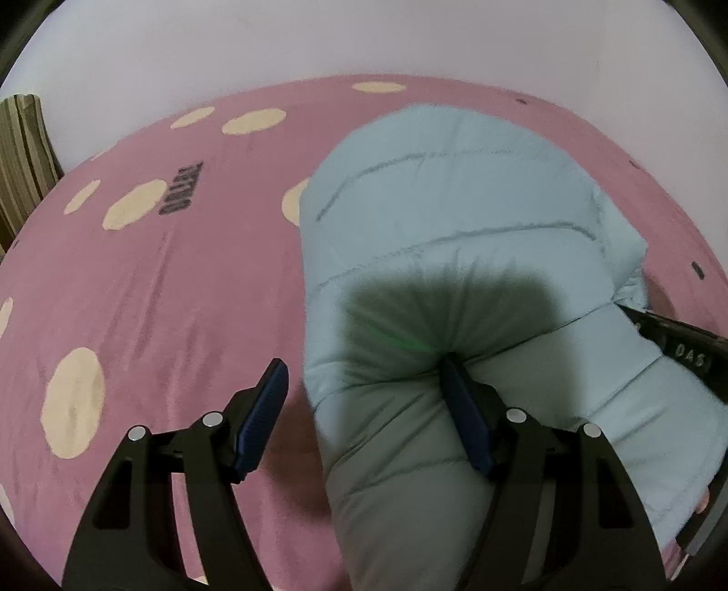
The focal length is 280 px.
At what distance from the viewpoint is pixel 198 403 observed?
0.122 m

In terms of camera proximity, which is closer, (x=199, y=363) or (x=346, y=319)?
(x=346, y=319)

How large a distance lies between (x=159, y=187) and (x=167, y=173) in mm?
33

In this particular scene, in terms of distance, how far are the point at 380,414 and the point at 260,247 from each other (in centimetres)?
15.0

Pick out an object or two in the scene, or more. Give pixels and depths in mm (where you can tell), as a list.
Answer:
- light blue puffer jacket (455, 254)
- pink bed cover (159, 282): 172 mm
- white wall (364, 36)

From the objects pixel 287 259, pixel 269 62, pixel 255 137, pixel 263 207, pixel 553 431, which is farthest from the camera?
pixel 269 62

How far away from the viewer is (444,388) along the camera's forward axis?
0.329 ft

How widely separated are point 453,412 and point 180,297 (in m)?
0.181

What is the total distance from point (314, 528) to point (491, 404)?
9.4cm

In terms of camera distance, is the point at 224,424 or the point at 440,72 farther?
the point at 440,72

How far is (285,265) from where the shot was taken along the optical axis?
0.602 feet

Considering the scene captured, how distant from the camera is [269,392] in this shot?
9.1 centimetres

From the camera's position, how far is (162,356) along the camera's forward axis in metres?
0.136

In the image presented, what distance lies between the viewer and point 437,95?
43.1 cm

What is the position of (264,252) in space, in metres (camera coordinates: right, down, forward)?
(-0.071, -0.031, 0.190)

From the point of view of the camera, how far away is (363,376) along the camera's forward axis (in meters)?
0.102

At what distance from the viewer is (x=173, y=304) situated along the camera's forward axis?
0.529 feet

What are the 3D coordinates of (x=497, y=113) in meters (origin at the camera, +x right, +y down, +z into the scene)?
(0.253, -0.342, 0.399)
